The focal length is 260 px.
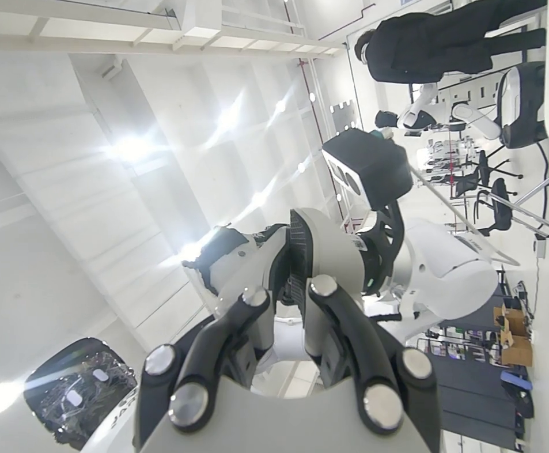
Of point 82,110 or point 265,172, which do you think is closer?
point 82,110

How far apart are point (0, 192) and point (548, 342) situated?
7.22 m

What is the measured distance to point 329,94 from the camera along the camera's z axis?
23.770ft

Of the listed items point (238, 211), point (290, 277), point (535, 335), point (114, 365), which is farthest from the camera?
point (238, 211)

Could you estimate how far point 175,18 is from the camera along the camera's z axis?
4480mm

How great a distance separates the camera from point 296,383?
6.03 m

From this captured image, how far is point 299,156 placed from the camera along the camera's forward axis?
7217mm

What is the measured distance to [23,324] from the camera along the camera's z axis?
403.8 cm

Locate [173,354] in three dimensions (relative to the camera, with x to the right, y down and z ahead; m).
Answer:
(-0.027, 0.035, 0.072)

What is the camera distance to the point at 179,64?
517.9 centimetres

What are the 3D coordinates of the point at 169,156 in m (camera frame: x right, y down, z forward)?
(-2.096, -1.418, 5.289)

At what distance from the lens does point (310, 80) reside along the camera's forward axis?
23.878ft

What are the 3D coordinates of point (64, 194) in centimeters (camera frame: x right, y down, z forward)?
(-331.9, -51.3, 429.0)

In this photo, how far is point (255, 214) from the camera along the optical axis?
247.96 inches

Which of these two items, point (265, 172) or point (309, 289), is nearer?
point (309, 289)

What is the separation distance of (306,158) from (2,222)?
6.25m

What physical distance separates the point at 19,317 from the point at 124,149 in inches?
119.10

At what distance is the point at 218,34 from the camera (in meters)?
4.77

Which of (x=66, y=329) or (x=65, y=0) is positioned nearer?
(x=65, y=0)

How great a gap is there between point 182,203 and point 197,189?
1.503 ft

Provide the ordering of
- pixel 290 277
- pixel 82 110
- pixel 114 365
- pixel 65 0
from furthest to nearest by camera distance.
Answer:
pixel 82 110 > pixel 65 0 > pixel 114 365 > pixel 290 277

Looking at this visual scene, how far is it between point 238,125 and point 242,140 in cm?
35.0

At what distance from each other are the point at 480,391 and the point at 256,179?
572.6 cm
